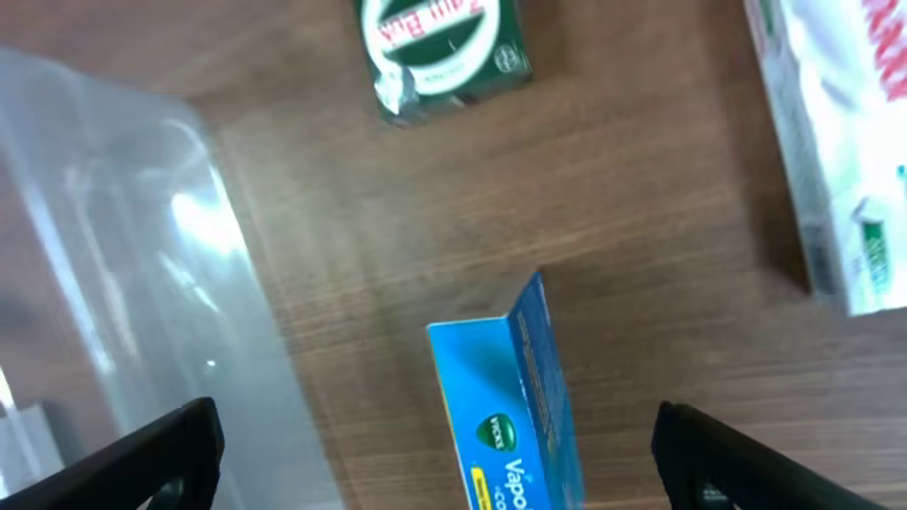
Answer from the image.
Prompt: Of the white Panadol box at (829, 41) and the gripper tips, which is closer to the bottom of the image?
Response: The gripper tips are nearer the bottom of the image than the white Panadol box at (829, 41).

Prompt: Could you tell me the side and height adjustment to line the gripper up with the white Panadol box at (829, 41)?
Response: 12.0 cm to the right and 7.2 cm up to line up with the white Panadol box at (829, 41).

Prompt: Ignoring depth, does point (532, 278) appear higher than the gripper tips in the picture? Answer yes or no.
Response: Yes.

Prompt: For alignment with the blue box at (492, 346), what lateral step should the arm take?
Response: Should be 1.2 cm to the right.

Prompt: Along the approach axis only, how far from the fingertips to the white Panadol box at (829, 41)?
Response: Something like 8.8 cm.

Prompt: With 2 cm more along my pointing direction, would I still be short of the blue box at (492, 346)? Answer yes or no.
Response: Yes.

